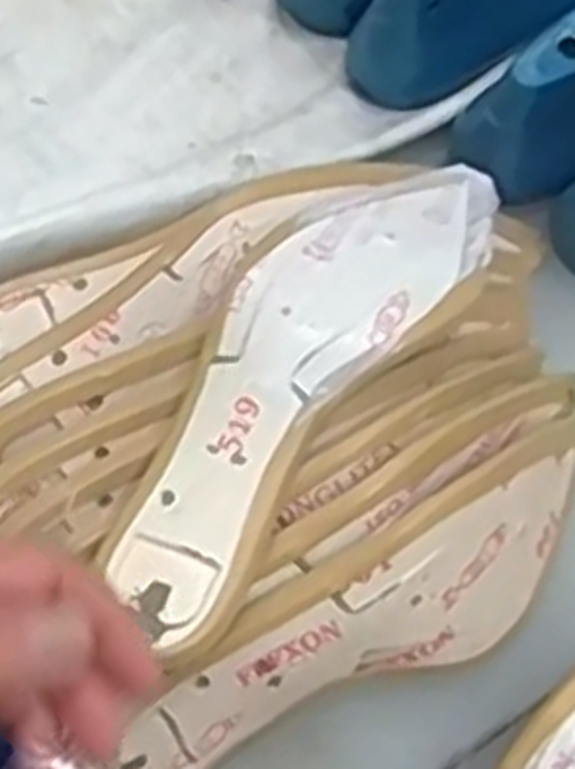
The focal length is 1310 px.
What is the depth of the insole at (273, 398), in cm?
46.9
